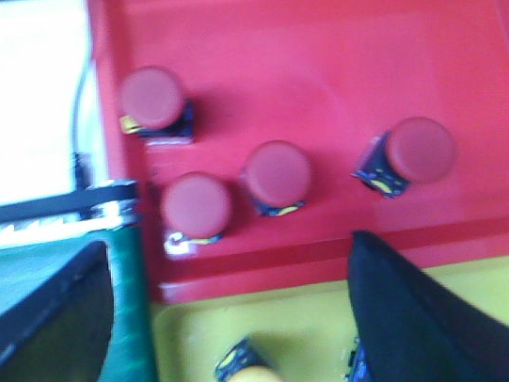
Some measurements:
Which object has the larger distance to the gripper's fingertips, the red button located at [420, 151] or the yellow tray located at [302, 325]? the yellow tray
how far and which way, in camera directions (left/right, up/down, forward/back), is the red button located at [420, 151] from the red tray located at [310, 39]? right: 4.4 cm, down: 8.5 cm and back: 9.3 cm
